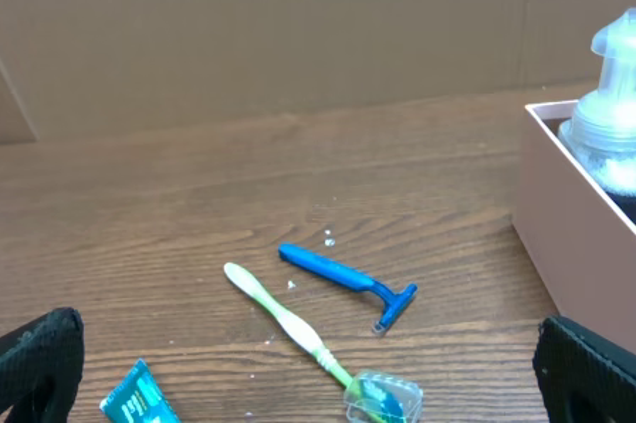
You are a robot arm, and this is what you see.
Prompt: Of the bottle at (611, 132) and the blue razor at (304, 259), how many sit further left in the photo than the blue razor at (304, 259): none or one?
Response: None.

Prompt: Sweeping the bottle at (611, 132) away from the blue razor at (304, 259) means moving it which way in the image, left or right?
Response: Right.

